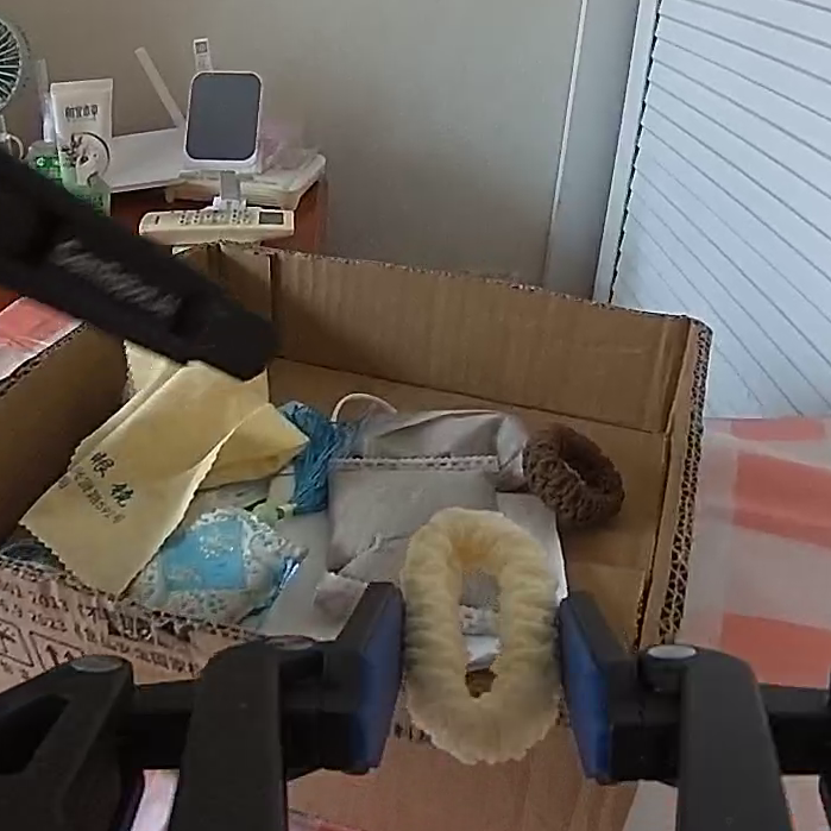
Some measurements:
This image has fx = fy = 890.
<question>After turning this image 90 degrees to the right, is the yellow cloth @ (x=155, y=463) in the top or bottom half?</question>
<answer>top</answer>
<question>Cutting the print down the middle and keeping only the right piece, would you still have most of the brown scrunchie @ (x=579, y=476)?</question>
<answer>yes</answer>
